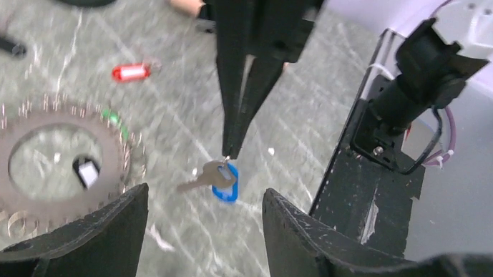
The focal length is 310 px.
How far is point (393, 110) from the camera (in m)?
0.44
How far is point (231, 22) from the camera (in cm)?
15.9
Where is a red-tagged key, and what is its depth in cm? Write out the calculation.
Pixel: (128, 72)
Opposite edges: (112, 74), (150, 70)
Apparent size = sqrt((150 - 112)**2 + (74 - 70)**2) = 38 px
Physical size ~ 4.9 cm
Depth = focal length * physical size / apparent size = 310 * 4.9 / 38 = 40.0 cm
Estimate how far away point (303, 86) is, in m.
0.48
